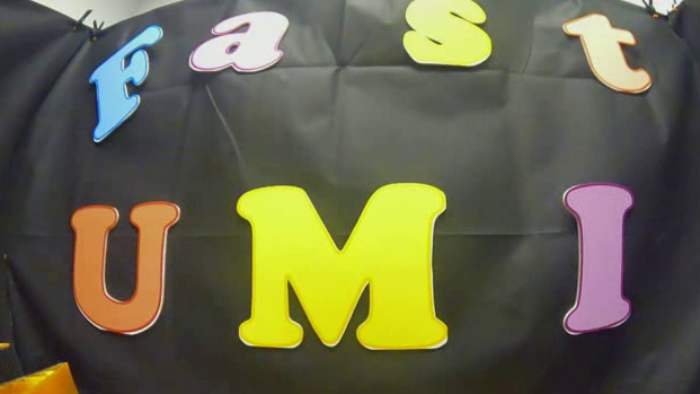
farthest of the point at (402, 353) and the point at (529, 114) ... the point at (529, 114)
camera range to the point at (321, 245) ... 582 mm
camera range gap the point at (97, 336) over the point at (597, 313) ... 96 mm
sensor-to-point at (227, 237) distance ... 616 mm
